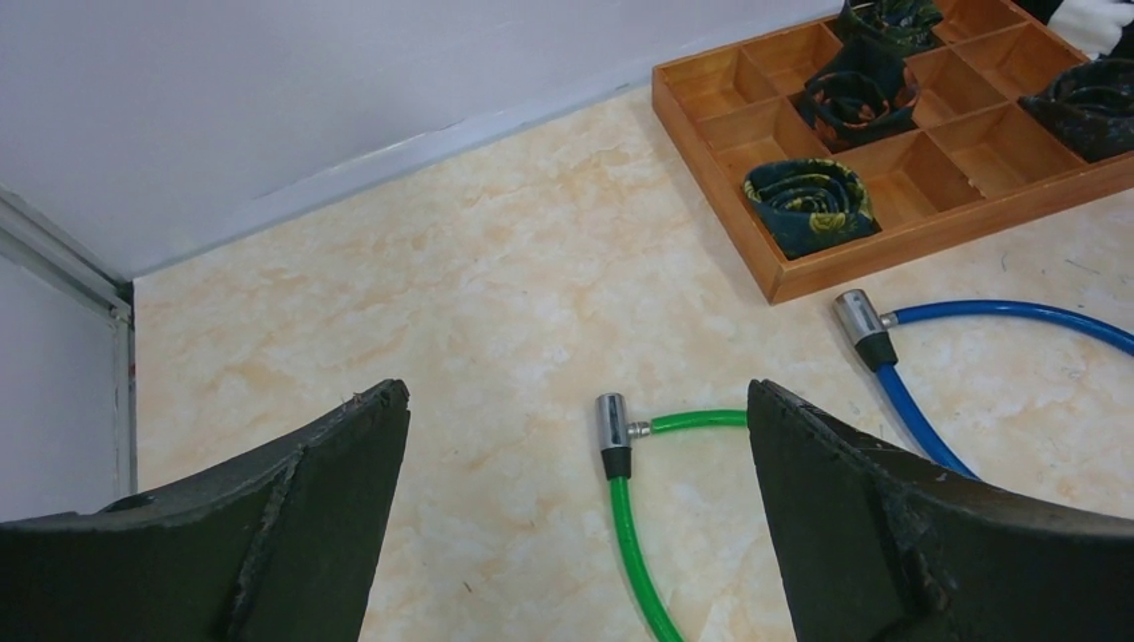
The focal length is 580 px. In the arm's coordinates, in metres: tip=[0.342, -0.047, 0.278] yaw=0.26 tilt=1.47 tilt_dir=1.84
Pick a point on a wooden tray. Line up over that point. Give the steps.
Wooden tray: pixel (966, 177)
Going straight down, the gripper lands at: (633, 580)
Offset right in the picture ≈ 0.276 m
Offset up in the picture ≈ 0.275 m
Picture right, in the arm's axes = (cos(yaw), sin(yaw)) = (cos(0.26), sin(0.26)) = (0.966, 0.257)
Picture up, in the arm's axes = (-sin(yaw), cos(yaw)) = (-0.257, 0.966)
Move = offset right × picture right + offset up × picture up = 0.276 × (0.966, 0.257) + 0.275 × (-0.257, 0.966) = (0.196, 0.337) m
New position = tip + move = (0.342, -0.047) + (0.196, 0.337) = (0.538, 0.290) m
Length of the move = √(0.196² + 0.337²) = 0.390 m
Lined up to begin with (within 0.02 m)? 0.390 ≥ 0.02, so no
